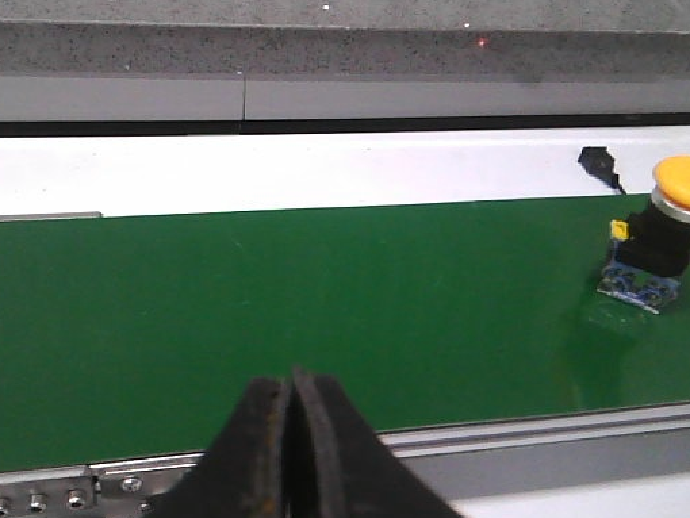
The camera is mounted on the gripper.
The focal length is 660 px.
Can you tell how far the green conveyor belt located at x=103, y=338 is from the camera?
approx. 0.313 meters
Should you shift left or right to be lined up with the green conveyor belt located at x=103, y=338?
left
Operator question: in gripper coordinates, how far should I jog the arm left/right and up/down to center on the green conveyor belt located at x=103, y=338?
left: 0.083 meters / down: 0.068 meters
